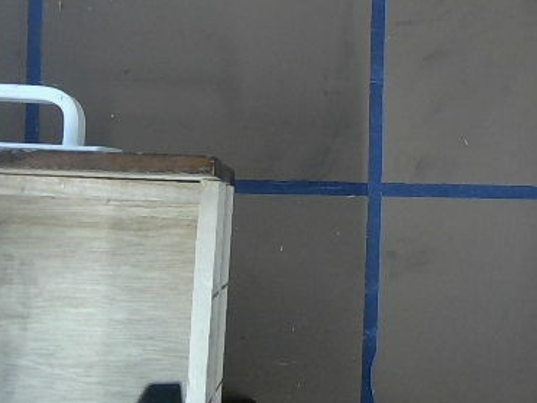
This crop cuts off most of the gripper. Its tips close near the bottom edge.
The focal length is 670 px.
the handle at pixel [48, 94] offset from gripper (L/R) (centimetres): 15.9 left
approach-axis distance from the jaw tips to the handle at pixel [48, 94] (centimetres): 19.5
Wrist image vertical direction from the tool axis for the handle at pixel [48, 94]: up
